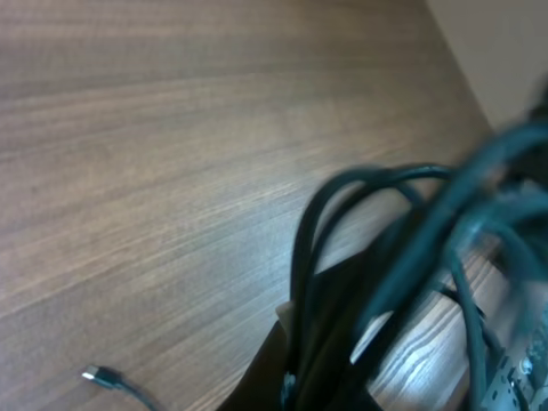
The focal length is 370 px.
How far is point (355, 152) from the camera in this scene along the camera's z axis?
50.7 centimetres

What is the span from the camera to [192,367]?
12.19 inches

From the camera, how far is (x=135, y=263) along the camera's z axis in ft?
1.027

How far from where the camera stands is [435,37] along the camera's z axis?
776 mm

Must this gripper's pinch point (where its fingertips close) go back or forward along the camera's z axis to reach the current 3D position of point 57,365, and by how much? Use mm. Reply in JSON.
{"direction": "forward", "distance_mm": 171}

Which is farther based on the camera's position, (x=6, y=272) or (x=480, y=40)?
(x=480, y=40)

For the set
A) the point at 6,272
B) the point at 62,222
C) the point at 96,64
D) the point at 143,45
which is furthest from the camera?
the point at 143,45

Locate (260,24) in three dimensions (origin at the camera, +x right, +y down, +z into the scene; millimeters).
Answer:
(-16, -237, 487)

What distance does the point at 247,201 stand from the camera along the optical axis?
1.275ft

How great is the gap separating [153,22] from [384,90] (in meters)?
0.366

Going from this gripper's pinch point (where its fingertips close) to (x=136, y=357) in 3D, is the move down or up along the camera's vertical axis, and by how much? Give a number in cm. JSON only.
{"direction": "down", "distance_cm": 8.3}

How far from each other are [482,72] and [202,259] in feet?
2.469

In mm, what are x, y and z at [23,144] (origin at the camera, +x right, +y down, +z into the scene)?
(-192, -47, 299)

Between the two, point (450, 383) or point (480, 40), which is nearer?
point (450, 383)

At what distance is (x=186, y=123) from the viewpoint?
38.0 cm

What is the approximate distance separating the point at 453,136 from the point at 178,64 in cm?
52.6

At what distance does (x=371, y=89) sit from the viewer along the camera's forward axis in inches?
22.71

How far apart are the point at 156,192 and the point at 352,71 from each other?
0.373m

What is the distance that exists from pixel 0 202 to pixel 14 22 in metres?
0.159

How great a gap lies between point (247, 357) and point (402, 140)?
413mm

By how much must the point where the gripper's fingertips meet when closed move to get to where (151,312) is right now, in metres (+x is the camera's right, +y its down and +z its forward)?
(-0.106, 0.052, 0.212)

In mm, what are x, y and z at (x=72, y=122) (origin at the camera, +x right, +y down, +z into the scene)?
(-168, -69, 323)

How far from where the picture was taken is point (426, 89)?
0.678 m

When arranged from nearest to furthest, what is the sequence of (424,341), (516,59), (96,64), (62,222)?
(62,222) < (96,64) < (424,341) < (516,59)

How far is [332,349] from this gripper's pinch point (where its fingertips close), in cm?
2.4

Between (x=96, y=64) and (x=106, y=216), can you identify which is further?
(x=96, y=64)

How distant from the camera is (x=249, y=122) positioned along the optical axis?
1.391 ft
